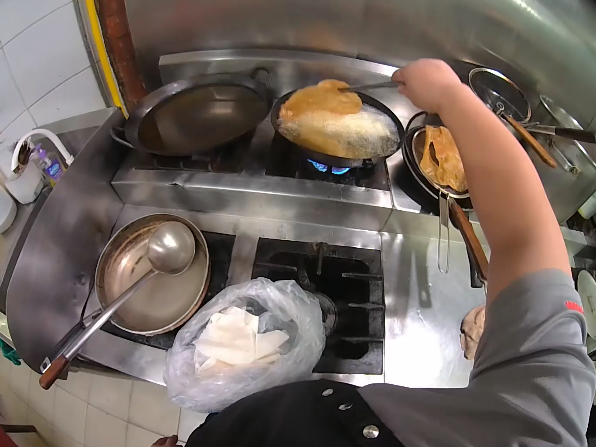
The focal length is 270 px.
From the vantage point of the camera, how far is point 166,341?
1.598ft

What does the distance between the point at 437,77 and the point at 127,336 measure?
75.5 centimetres

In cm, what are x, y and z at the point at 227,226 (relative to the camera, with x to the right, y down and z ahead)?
(-17.8, 0.6, 66.7)

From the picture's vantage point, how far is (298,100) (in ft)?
1.671

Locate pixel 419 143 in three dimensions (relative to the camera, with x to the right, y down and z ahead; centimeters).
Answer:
(33.5, -22.5, 66.7)

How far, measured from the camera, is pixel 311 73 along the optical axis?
88.3 centimetres

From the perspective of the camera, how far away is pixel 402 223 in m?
0.709

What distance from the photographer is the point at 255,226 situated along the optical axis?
2.216ft

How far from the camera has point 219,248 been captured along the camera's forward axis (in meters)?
0.628

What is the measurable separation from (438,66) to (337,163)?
33.4 cm

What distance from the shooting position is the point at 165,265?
571 millimetres

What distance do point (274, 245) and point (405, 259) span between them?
33.6 cm

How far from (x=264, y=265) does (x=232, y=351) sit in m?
0.220

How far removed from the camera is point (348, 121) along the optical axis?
634mm

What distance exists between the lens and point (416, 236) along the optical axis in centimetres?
69.5

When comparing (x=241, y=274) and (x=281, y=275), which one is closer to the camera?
(x=241, y=274)

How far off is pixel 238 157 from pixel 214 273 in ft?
0.963

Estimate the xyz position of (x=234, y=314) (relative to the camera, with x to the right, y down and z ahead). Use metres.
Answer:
(-0.132, 0.191, 0.529)

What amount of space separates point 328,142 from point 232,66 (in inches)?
17.43
